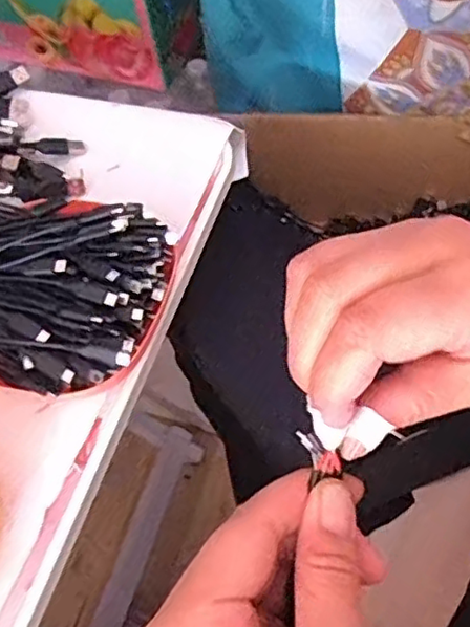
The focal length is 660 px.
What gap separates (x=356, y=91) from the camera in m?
0.771

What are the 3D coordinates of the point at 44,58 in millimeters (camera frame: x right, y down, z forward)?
(-284, -387, 1019)

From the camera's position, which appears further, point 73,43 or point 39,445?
point 73,43

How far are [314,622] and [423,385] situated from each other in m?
0.080

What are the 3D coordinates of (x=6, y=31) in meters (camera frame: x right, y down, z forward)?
(-0.334, -0.418, 1.002)

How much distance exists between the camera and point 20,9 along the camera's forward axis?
0.958 metres

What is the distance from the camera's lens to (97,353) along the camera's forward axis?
37.4cm

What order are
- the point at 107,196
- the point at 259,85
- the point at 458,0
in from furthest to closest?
the point at 259,85
the point at 458,0
the point at 107,196

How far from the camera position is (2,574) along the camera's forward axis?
361mm

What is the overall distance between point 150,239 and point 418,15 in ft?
1.411

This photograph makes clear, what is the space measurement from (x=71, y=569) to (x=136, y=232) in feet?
1.973

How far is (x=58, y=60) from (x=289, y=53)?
1.350 ft

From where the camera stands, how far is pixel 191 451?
0.896 m

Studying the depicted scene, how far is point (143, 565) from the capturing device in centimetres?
87.0

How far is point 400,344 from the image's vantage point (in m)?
0.197

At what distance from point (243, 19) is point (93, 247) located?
46.8 cm

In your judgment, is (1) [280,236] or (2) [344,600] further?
(1) [280,236]

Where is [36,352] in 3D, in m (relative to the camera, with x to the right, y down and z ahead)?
(-0.108, 0.021, 0.381)

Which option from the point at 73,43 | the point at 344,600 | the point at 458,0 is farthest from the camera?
the point at 73,43

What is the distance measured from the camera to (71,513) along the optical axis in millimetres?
383

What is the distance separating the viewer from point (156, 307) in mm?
416

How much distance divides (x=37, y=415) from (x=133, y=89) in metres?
0.713

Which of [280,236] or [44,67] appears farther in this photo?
[44,67]
